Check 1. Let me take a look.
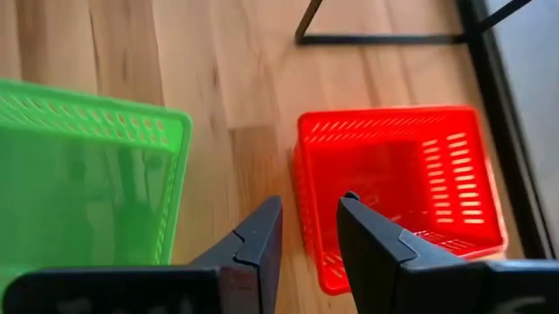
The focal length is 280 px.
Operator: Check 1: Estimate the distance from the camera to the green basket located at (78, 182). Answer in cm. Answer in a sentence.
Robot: The camera depth at the green basket located at (78, 182) is 18.6 centimetres.
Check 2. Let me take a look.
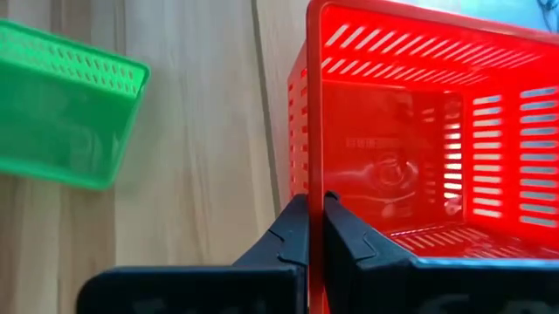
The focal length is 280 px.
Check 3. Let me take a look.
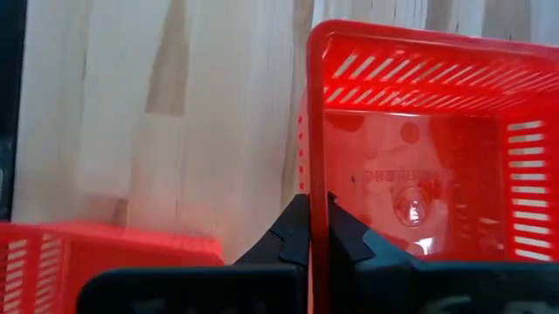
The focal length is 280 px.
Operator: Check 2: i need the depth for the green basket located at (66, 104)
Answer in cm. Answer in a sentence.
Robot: Judging by eye, the green basket located at (66, 104) is 27.0 centimetres from the camera.
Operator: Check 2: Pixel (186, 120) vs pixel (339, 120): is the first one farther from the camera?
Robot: Yes
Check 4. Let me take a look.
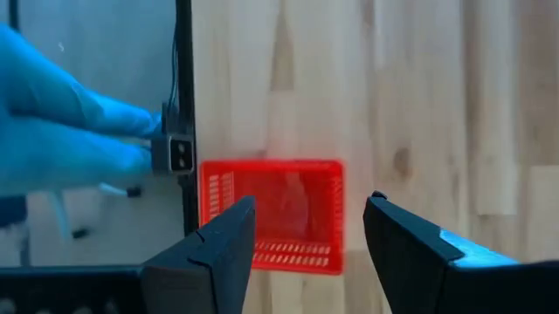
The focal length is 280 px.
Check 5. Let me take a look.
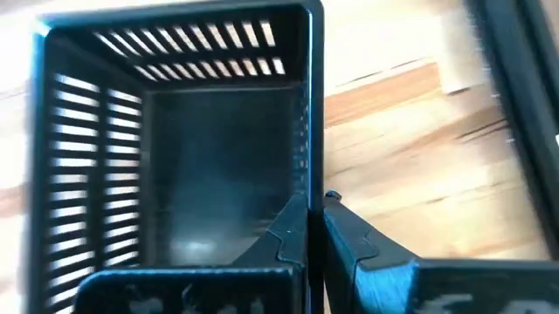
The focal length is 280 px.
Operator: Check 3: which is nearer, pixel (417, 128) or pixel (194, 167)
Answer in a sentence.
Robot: Of pixel (417, 128) and pixel (194, 167), the shallower in depth is pixel (417, 128).
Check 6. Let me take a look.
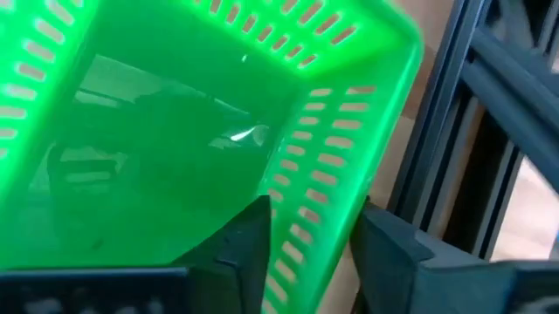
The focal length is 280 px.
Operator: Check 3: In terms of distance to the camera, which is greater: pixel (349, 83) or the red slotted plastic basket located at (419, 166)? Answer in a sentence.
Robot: Given pixel (349, 83) and the red slotted plastic basket located at (419, 166), the farther one from the lens is the red slotted plastic basket located at (419, 166).
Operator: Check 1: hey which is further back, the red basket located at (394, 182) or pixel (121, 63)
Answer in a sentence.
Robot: Checking the red basket located at (394, 182) against pixel (121, 63), the farther from the camera turns out to be the red basket located at (394, 182).
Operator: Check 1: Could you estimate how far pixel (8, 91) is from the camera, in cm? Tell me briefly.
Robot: Along the camera's viewing axis, pixel (8, 91) is 14.2 centimetres out.
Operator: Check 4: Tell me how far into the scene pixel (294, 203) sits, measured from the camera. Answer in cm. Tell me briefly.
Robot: The picture puts pixel (294, 203) at a depth of 33.4 centimetres.
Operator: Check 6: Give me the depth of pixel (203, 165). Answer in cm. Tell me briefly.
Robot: The picture puts pixel (203, 165) at a depth of 11.7 centimetres.
